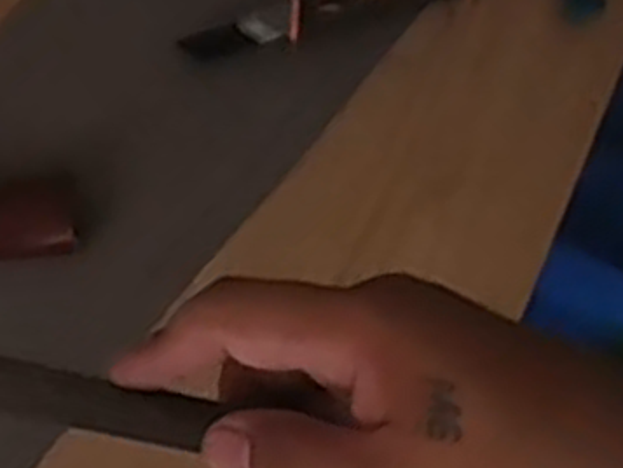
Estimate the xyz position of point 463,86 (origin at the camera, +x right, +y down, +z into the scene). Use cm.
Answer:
(10.2, -10.1, 87.5)

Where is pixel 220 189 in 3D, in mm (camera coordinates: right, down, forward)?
(-60, -30, 819)

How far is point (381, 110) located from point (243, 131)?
9.8cm

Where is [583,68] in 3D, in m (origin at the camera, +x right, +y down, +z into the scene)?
(0.185, -0.114, 0.895)

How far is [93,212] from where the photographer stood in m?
0.795

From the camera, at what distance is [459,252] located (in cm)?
84.2

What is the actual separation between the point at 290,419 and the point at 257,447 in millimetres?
12

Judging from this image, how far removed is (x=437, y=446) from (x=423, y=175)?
548mm

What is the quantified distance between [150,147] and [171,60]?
0.219 feet

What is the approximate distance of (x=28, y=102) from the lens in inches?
32.41

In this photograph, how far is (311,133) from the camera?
848 millimetres

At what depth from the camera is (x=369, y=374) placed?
0.328 meters

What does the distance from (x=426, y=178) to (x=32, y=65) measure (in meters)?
0.279

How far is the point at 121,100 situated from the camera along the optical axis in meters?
0.830

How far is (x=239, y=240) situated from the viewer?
0.814m

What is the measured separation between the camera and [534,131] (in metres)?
0.876

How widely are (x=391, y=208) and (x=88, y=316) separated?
0.219 metres

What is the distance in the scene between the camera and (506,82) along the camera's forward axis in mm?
883
